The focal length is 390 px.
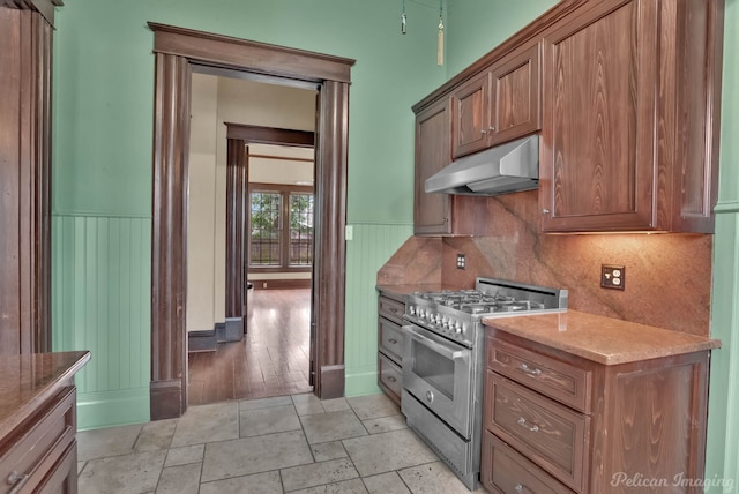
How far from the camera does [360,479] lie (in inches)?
79.8

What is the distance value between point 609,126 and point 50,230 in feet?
10.0

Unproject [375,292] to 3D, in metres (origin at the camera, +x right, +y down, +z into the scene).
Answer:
(0.05, 0.38, 3.20)

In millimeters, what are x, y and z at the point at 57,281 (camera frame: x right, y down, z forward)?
(-1974, 215, 2438)

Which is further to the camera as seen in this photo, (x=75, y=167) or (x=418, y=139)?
(x=418, y=139)

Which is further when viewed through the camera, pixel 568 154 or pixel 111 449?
pixel 111 449

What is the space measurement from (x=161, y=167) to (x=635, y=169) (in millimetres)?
2690

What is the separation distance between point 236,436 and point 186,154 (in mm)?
1927

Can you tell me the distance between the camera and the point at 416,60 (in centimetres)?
329

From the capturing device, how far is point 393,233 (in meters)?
3.25

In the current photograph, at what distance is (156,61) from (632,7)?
2.71 m

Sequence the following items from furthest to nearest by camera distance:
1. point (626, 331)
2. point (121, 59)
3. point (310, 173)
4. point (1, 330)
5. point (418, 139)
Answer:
1. point (310, 173)
2. point (418, 139)
3. point (121, 59)
4. point (1, 330)
5. point (626, 331)

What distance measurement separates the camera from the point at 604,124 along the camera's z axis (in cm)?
164

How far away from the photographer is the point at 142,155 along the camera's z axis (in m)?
2.58

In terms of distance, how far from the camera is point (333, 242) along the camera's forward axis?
3.01 metres

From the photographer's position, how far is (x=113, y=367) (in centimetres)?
257

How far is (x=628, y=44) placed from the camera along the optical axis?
1547 mm

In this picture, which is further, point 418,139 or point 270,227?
point 270,227

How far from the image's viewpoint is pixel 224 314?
452cm

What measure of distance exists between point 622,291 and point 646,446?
0.71m

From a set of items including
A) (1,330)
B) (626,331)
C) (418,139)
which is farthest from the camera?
(418,139)

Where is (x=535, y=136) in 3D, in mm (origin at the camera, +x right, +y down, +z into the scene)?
(859, -572, 2000)

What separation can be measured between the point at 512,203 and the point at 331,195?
1320 mm
